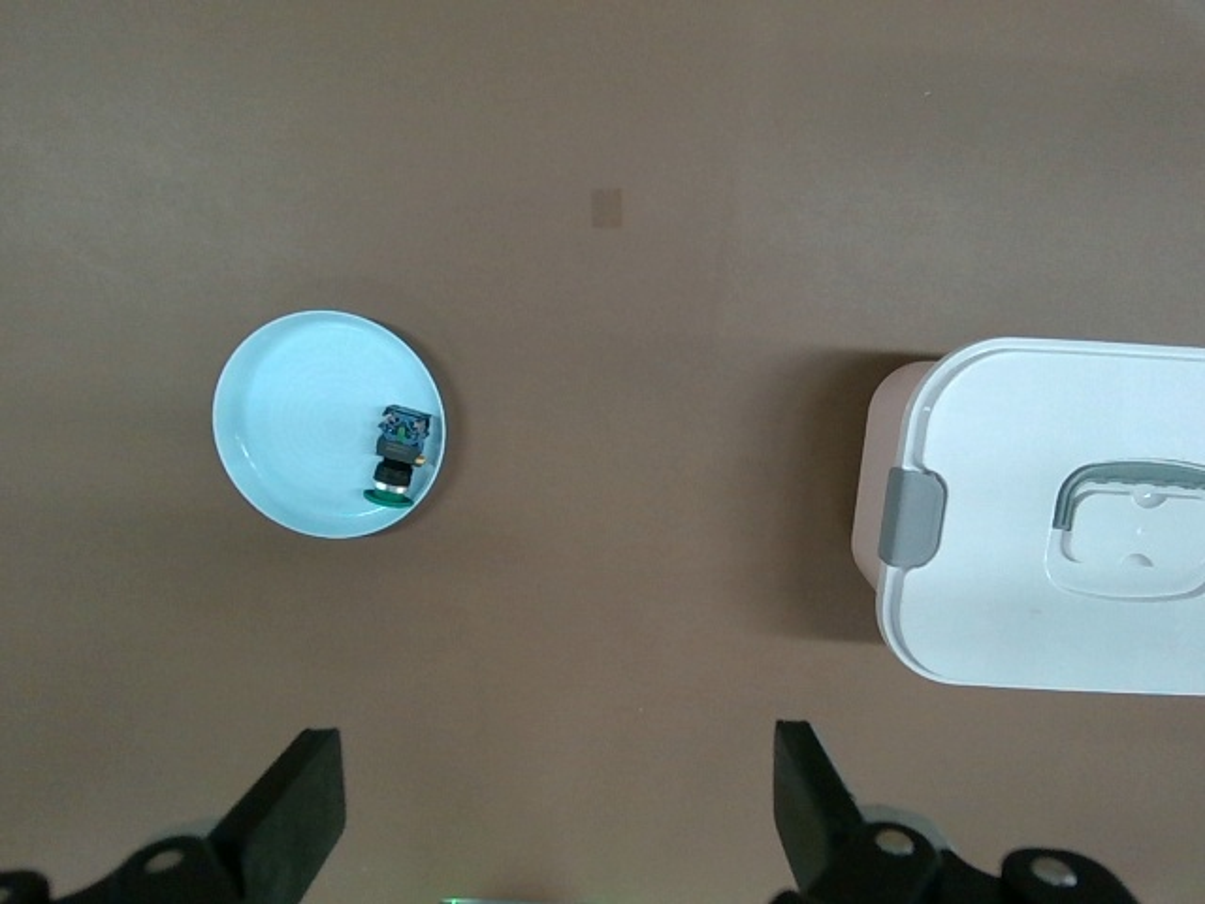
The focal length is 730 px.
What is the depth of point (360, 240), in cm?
56.9
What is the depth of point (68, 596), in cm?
61.8
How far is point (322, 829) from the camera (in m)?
0.139
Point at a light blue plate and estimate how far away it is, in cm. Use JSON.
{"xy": [304, 394], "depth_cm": 59.0}
